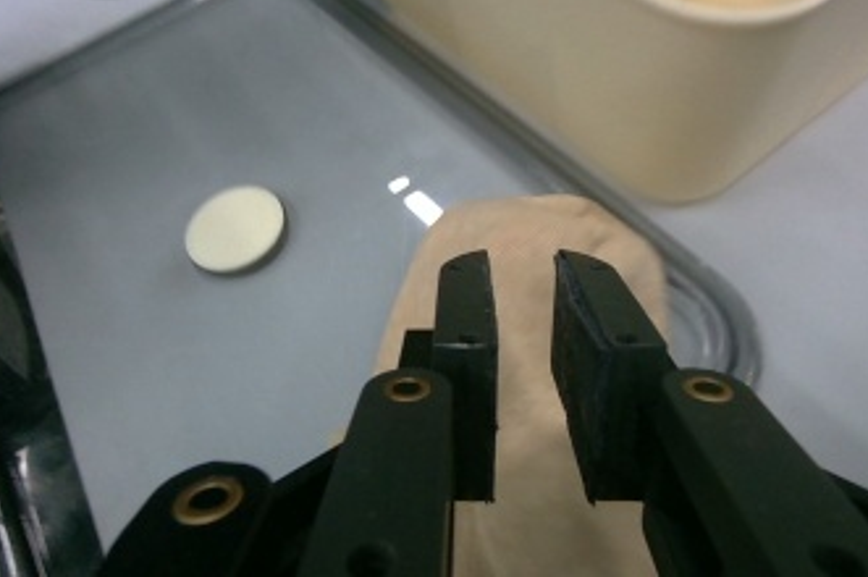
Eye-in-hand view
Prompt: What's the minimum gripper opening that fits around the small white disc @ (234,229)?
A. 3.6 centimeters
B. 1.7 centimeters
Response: A. 3.6 centimeters

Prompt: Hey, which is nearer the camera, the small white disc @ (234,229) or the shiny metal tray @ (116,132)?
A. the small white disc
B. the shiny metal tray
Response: A. the small white disc

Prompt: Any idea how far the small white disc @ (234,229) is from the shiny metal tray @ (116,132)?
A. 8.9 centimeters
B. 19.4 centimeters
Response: A. 8.9 centimeters

